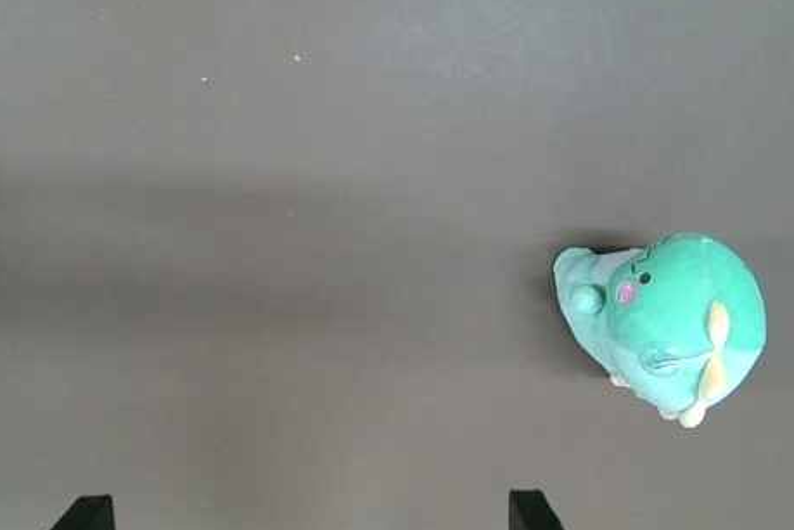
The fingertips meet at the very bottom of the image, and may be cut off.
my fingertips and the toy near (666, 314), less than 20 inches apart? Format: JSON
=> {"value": true}
